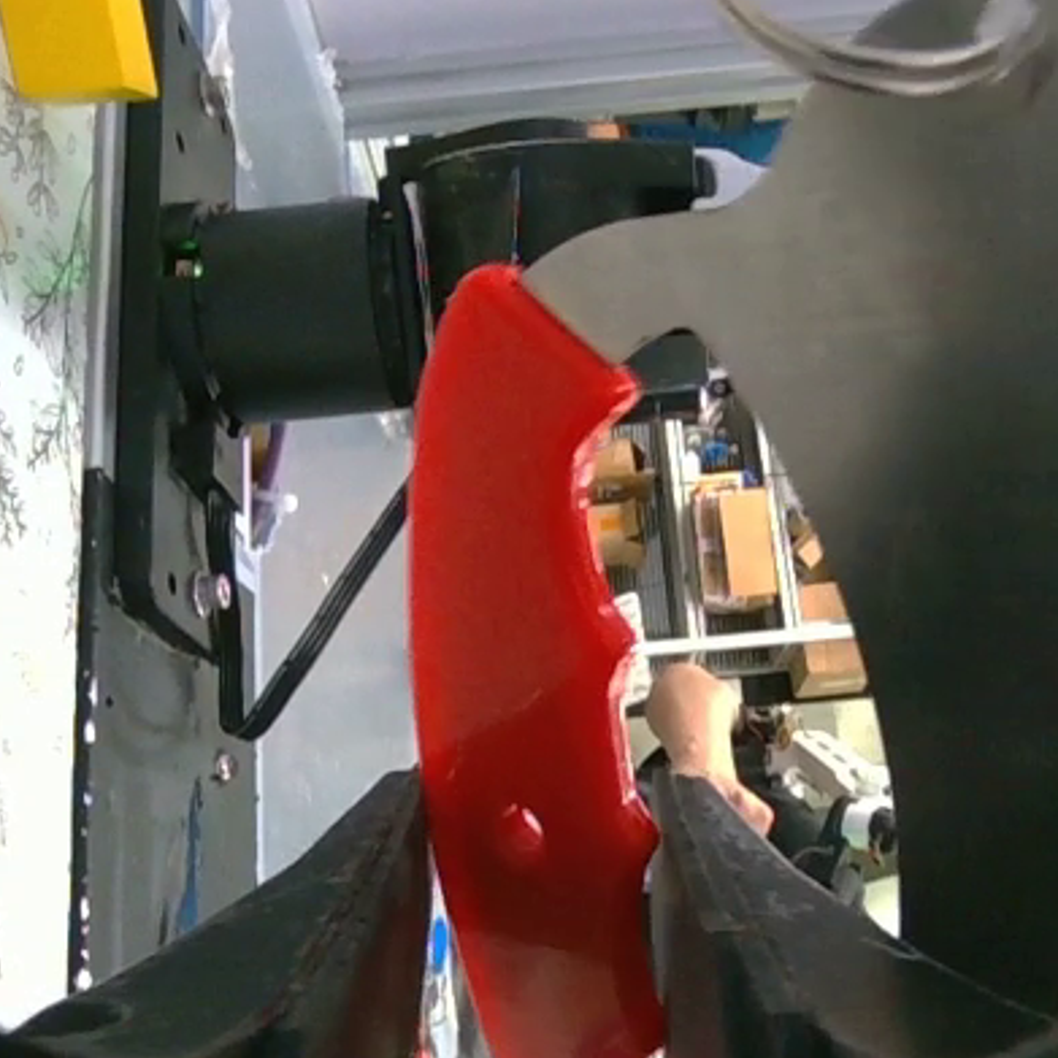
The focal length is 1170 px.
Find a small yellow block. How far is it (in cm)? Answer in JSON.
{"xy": [98, 55], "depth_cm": 27.1}
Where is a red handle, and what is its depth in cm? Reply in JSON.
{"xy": [512, 623], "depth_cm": 12.2}
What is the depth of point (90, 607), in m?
0.280
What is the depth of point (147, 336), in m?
0.312
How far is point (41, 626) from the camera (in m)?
0.256
